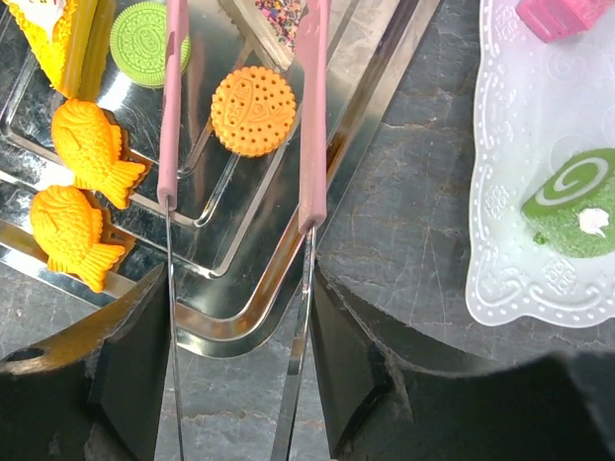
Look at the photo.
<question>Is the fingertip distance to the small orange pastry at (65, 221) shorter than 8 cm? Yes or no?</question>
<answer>no</answer>
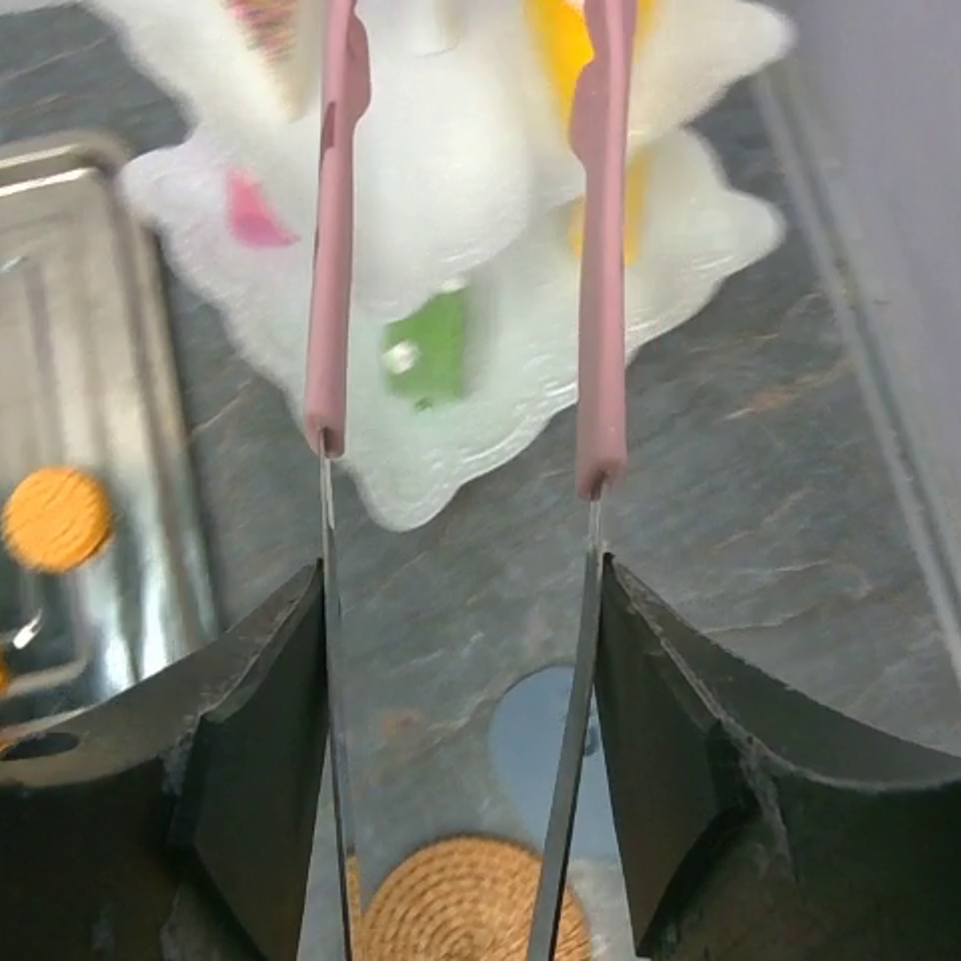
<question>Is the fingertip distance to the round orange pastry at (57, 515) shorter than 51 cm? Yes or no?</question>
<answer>yes</answer>
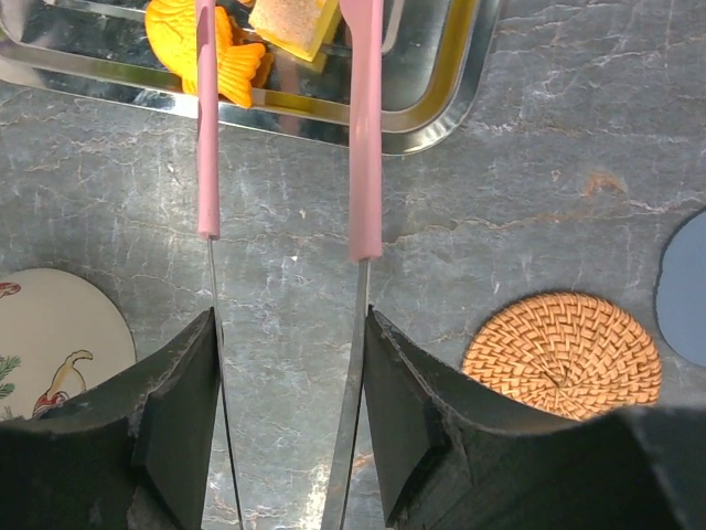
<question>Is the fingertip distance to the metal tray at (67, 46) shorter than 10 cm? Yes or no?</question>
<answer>no</answer>
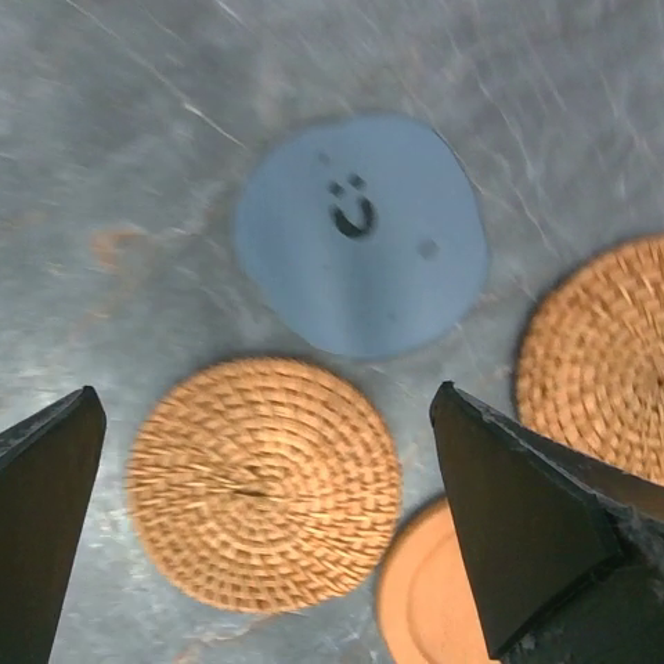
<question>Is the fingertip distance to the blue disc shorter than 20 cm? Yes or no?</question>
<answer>yes</answer>
